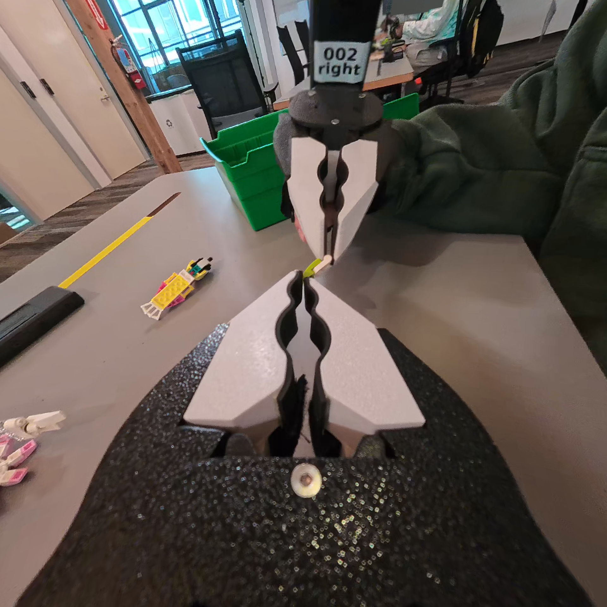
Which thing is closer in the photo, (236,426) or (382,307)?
(236,426)

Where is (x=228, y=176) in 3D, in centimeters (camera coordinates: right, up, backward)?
(-9.4, 15.9, -31.8)

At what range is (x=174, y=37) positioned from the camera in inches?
171.67

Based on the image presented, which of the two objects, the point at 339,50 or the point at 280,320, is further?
the point at 339,50

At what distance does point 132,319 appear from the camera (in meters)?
0.292

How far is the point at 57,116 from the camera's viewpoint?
3145 mm

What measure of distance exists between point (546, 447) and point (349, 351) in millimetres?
144

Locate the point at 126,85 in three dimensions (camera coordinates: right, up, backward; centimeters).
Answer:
(-182.9, 225.1, -263.3)

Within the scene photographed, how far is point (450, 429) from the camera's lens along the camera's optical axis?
0.063 m

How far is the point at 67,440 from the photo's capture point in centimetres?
20.1

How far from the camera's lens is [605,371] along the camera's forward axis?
178mm

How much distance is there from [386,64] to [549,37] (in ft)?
14.665

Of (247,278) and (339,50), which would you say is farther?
(247,278)

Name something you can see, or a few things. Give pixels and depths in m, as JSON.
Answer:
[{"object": "grey table", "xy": [460, 328], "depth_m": 0.200}, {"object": "green sleeve", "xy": [476, 170], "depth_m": 0.252}]

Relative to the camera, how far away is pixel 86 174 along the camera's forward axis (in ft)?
11.546

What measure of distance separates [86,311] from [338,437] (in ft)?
1.246

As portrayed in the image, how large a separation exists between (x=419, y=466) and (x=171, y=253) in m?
0.416

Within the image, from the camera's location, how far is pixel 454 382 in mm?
172
